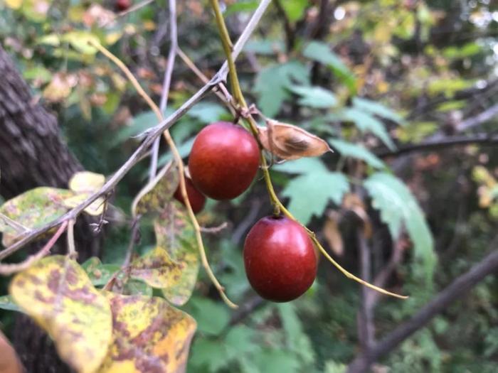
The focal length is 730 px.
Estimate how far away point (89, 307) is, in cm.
16.0
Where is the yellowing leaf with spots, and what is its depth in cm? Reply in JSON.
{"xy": [171, 256], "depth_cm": 21.4}
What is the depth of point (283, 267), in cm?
17.7
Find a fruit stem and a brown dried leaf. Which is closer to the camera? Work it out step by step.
Fruit stem: pixel (178, 165), depth ≈ 21.8 cm
Brown dried leaf: pixel (290, 141), depth ≈ 16.9 cm
Depths: 16.9 < 21.8
Closer: brown dried leaf
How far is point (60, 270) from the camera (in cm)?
16.2
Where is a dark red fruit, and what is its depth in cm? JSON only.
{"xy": [279, 259], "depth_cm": 17.7}
